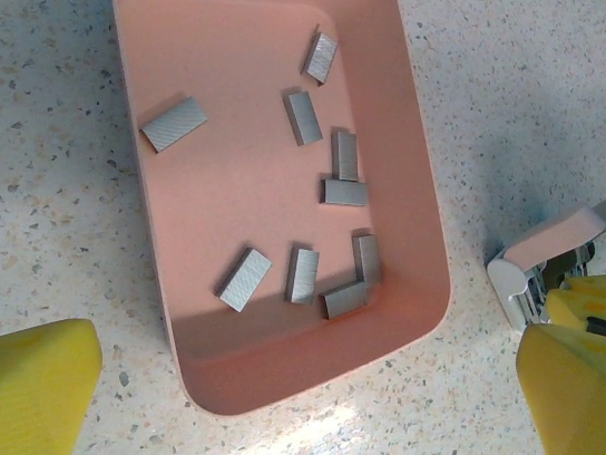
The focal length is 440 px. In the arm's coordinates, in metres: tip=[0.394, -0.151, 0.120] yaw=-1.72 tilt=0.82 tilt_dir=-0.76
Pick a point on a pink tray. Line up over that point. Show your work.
Pink tray: at (223, 3)
Where the gripper would land: (178, 304)
Offset right in the image ≈ 0.012 m
Offset up in the image ≈ 0.139 m
Image right, in the arm's axes = (cos(yaw), sin(yaw)) = (cos(-1.72), sin(-1.72)) = (-0.149, -0.989)
Image up, in the arm's axes = (-sin(yaw), cos(yaw)) = (0.989, -0.149)
Move = offset right · image right + offset up · image up = 0.012 · (-0.149, -0.989) + 0.139 · (0.989, -0.149) = (0.136, -0.033) m
New position = tip + move = (0.394, -0.151) + (0.136, -0.033) = (0.530, -0.184) m
Distance to move = √(0.136² + (-0.033)²) = 0.140 m
Lined up to begin with (within 0.02 m)? 0.140 ≥ 0.02, so no
